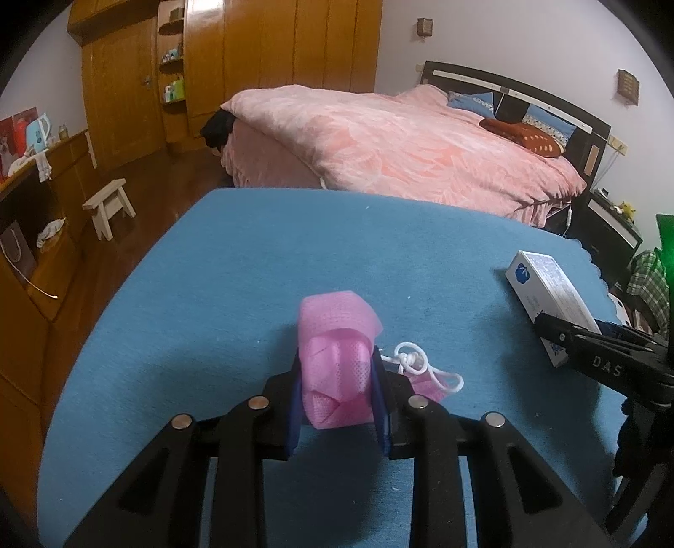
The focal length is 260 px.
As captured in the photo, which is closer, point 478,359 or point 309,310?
point 309,310

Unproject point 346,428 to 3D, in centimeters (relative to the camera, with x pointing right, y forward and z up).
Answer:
(0.5, 12.2, -7.4)

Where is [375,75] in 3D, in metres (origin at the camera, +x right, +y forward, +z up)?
(0.491, 2.472, 2.736)

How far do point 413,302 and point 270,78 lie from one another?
2.957 m

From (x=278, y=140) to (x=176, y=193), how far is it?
129.2 cm

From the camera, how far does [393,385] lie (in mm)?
87

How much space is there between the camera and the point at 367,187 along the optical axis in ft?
1.215

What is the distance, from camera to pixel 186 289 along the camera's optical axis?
18.3cm

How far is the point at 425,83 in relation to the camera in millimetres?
1929

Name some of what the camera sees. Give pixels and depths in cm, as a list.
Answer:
- blue tablecloth (252, 274): 19.9 cm
- crumpled pink face mask (337, 375): 9.8 cm

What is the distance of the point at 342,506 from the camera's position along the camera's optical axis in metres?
0.092

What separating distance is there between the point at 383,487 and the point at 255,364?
101mm

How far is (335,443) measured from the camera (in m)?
0.116

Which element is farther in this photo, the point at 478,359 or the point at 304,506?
the point at 478,359

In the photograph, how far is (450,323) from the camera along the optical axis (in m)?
0.175

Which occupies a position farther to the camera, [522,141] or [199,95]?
[199,95]

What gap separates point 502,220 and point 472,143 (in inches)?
17.24

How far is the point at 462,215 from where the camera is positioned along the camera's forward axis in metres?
0.297
